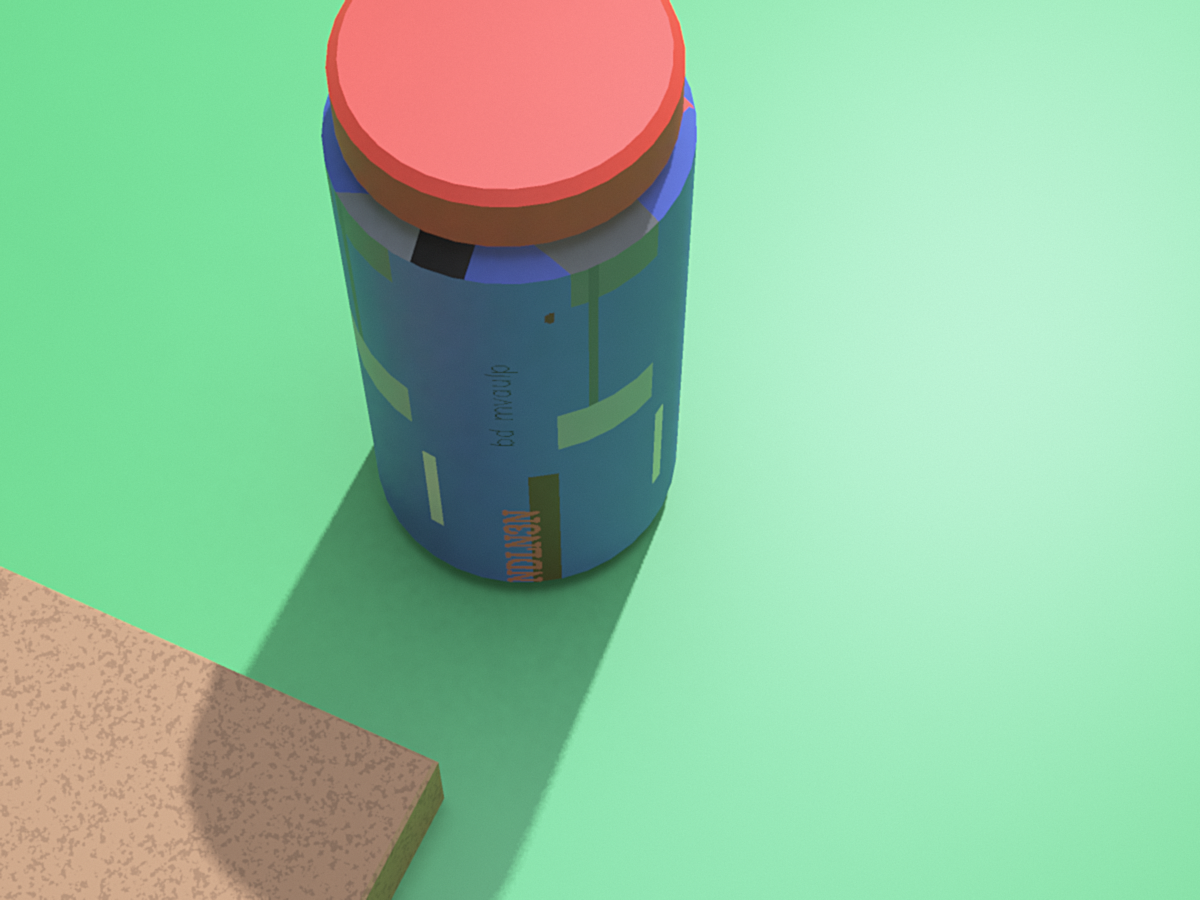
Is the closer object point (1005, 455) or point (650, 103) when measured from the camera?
point (650, 103)

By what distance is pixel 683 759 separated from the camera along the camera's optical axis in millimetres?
460

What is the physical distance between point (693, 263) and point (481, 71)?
15.3 centimetres

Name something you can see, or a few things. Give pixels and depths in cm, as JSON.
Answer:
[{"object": "jar", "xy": [515, 266], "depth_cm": 37.2}]

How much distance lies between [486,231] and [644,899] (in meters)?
0.15

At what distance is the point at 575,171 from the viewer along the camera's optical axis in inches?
14.14

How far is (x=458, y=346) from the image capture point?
392 mm

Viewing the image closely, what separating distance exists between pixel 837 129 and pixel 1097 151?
0.06 metres

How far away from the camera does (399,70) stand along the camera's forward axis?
36.8 centimetres

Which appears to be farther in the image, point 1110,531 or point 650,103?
point 1110,531

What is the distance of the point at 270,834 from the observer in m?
0.43

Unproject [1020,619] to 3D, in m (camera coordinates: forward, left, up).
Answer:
(0.474, -0.085, -0.034)

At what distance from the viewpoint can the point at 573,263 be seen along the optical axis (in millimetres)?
374

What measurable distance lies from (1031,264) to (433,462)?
6.11 inches

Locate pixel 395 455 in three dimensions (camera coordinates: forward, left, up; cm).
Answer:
(44.8, 3.9, -0.1)

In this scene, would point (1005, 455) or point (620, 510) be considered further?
point (1005, 455)

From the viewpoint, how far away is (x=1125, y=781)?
0.46 m

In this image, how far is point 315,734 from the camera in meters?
0.44
